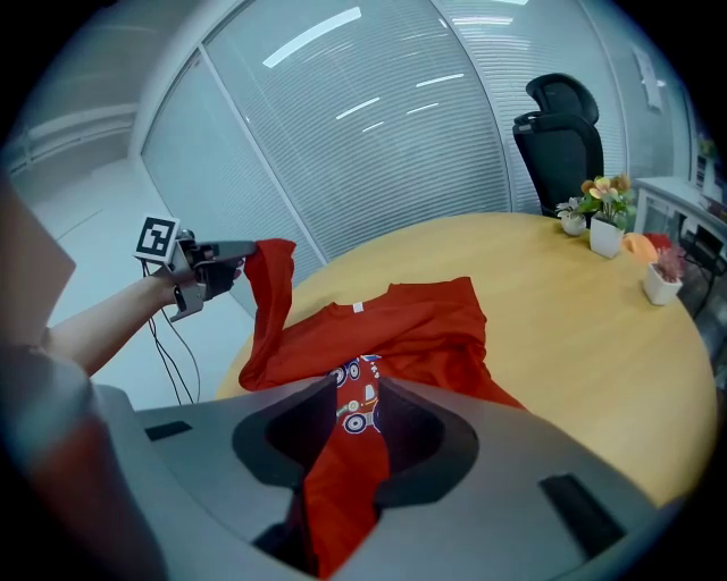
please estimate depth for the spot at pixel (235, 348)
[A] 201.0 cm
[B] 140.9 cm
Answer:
[B]
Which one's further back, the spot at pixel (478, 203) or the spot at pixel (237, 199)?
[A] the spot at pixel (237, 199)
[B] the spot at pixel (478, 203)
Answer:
[A]
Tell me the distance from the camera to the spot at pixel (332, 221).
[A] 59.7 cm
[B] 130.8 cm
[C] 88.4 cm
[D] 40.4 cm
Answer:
[C]
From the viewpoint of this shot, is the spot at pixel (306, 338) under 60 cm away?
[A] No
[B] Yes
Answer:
[B]
